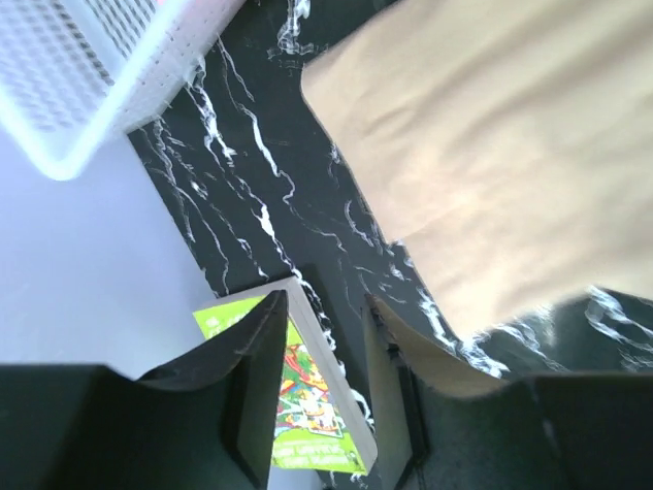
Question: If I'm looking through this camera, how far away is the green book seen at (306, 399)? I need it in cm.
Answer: 37.9 cm

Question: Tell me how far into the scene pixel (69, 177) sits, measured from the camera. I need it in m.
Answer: 0.307 m

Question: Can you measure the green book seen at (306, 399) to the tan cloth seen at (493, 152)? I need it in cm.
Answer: 27.1 cm

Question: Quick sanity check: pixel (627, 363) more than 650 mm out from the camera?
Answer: no

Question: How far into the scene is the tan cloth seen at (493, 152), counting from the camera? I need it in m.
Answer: 0.257 m

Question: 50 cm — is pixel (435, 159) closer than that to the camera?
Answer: yes

